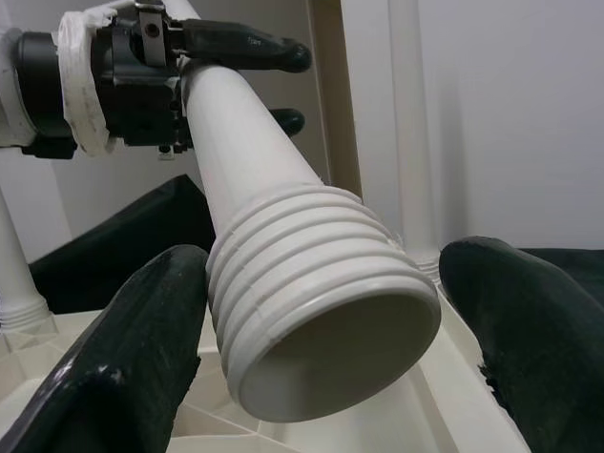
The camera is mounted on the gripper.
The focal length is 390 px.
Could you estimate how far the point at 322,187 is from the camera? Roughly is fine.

85 millimetres

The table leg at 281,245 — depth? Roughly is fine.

72 millimetres

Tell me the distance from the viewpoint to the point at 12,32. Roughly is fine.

175 millimetres

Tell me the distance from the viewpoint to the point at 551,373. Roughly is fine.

64 millimetres

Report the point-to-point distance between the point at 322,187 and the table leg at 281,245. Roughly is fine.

19 millimetres

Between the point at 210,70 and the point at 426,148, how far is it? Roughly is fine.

390 millimetres

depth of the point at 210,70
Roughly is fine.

181 millimetres

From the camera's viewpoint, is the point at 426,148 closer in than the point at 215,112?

no

